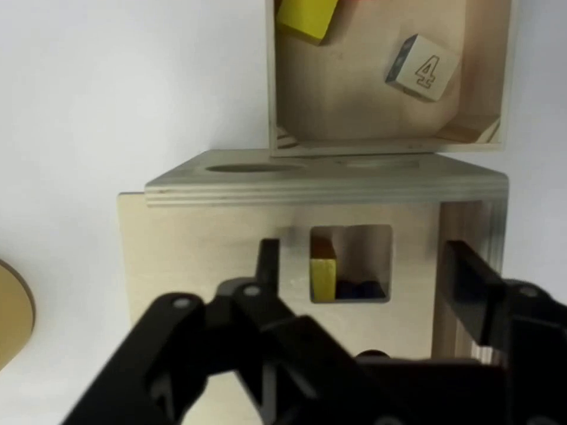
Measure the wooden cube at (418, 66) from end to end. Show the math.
Physical size: about 3.7 cm
Opposite edges: (397, 55), (449, 82)
Apparent size = sqrt((449 - 397)^2 + (82 - 55)^2) = 59 px
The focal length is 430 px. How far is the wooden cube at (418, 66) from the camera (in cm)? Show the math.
Distance from the camera = focal length * physical size / apparent size = 430 * 3.7 / 59 = 27.0 cm
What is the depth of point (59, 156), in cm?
30.5
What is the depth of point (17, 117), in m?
0.298
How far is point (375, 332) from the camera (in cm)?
19.2
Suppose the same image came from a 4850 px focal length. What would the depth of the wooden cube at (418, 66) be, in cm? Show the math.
Distance from the camera = focal length * physical size / apparent size = 4850 * 3.7 / 59 = 304.2 cm
